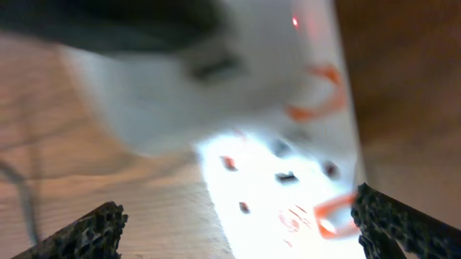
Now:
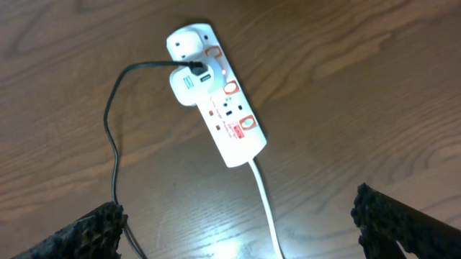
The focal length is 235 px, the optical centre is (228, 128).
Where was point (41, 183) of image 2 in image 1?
out of view
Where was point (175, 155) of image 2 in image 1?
[141, 207]
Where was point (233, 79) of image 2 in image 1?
[329, 67]
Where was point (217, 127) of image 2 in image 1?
[243, 207]
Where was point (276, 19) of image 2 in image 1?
out of view
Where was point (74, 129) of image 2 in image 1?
out of view
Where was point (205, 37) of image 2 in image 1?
out of view
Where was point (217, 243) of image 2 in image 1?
out of view
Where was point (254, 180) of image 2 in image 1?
out of view
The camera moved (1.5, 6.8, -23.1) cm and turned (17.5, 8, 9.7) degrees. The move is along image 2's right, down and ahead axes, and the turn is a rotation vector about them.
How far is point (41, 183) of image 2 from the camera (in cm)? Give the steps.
Match in image 1: out of view, so can't triangulate
Depth by eye ≈ 37.6 cm
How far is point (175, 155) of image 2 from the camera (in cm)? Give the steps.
Match in image 1: (141, 207)
Lens distortion: small
Without the rotation = (141, 207) rotated by (-17.5, -8, -9.7) degrees = (106, 331)
Shift in y = 331 − 155 = 176 px
Pixels from centre = 331 − 128 = 203 px
Depth = (focal length × move down − pixels from centre × move ahead) / shift = (235 × 6.8 − 203 × (-23.1)) / 176 = (1598 − (-4689.3)) / 176 = 6287.3 / 176 = 35.7 cm
